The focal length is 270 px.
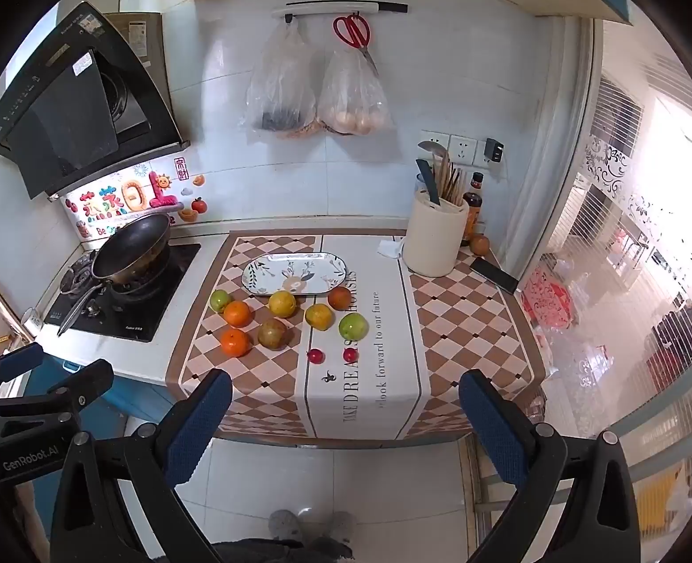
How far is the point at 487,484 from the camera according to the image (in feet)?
2.91

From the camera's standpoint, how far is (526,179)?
63.9 centimetres

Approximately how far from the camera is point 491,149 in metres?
0.64

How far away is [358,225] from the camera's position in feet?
2.92

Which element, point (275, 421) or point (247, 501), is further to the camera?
point (247, 501)

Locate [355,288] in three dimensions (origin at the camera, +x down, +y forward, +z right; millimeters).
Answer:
(18, 701, 24)

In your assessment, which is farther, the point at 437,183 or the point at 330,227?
the point at 330,227

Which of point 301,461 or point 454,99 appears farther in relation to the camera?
point 301,461

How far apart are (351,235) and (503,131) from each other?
0.60 meters

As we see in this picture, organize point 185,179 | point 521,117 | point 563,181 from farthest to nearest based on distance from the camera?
1. point 185,179
2. point 521,117
3. point 563,181

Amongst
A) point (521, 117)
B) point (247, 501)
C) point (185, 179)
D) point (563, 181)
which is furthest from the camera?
point (247, 501)

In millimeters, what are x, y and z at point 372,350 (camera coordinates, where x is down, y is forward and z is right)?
(147, 568, 56)

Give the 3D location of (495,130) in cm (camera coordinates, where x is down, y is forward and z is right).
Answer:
(-45.5, 63.4, 44.4)

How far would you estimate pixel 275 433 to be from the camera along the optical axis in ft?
2.13

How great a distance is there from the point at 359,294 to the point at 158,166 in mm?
785

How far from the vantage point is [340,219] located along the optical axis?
876mm

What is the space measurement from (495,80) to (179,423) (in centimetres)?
89.6

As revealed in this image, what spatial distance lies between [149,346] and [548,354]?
3.675ft

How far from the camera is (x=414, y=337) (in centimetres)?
59.0

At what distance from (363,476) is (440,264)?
0.95 m

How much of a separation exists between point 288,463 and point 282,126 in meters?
1.27

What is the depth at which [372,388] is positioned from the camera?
0.50m

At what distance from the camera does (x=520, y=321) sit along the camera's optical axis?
615 millimetres
